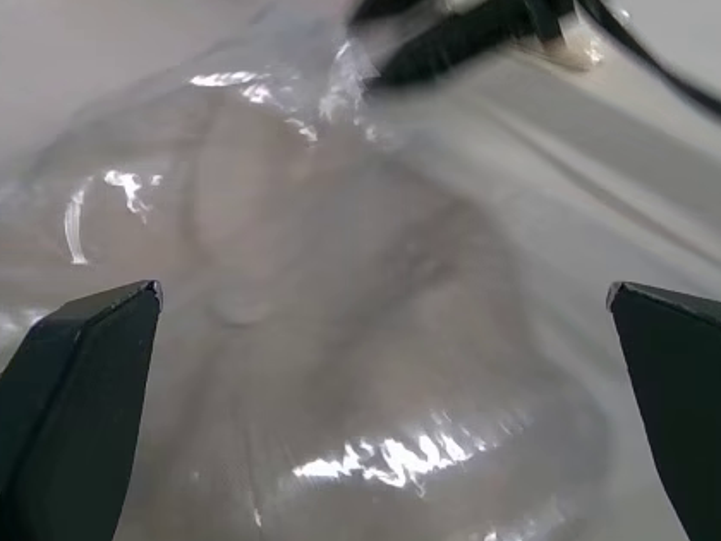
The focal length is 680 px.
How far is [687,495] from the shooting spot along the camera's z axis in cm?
8.4

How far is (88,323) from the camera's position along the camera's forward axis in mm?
75

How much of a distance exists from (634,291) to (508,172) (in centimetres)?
28.7

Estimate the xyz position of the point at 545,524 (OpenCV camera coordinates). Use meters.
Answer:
(0.063, 0.087, 0.232)

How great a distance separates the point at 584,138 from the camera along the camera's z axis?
409 mm

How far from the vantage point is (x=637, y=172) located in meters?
0.394

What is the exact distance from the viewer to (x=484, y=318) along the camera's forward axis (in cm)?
29.2

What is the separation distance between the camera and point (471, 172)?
0.367 m

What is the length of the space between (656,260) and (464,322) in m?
0.123

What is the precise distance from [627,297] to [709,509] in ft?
0.099

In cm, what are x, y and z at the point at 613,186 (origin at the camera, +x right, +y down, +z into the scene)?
(14.0, -4.7, 38.2)

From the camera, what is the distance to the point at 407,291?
0.291 metres

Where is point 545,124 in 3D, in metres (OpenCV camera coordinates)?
(0.111, -0.088, 0.413)

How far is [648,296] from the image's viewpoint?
92 mm

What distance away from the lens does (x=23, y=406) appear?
63 mm
